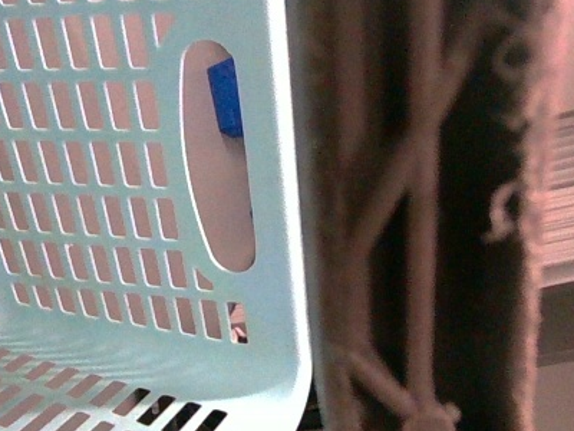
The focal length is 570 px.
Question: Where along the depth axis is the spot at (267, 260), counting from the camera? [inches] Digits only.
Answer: 10.4

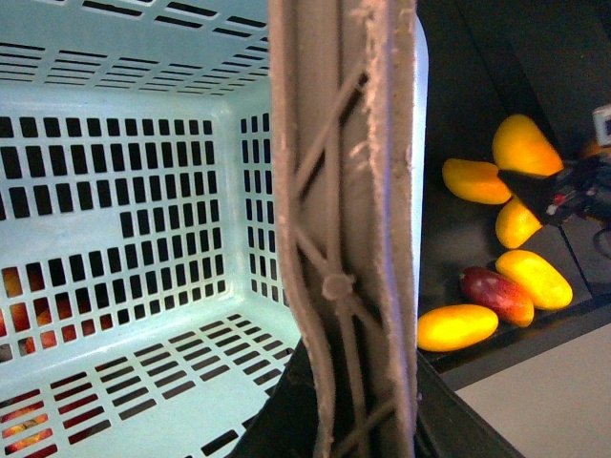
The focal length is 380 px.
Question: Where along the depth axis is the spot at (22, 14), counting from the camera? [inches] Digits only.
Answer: 5.9

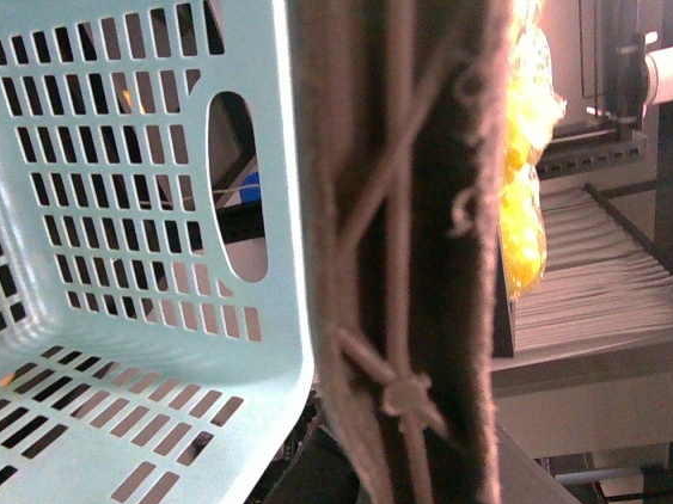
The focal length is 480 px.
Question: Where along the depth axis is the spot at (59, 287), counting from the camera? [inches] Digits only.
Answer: 13.1

